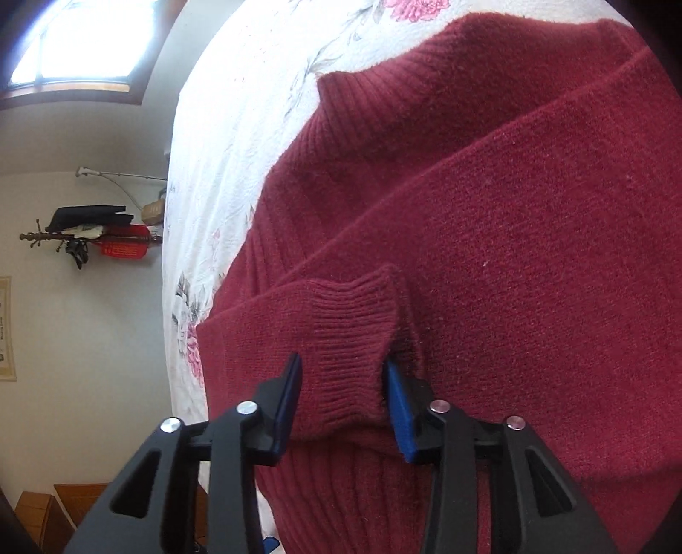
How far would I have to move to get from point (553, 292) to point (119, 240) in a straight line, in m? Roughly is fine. 2.38
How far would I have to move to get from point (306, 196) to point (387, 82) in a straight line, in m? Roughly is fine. 0.09
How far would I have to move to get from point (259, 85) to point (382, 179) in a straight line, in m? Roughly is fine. 0.35
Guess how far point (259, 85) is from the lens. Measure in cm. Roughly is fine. 30
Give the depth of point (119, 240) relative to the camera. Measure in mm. 1509
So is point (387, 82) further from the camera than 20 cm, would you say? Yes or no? no
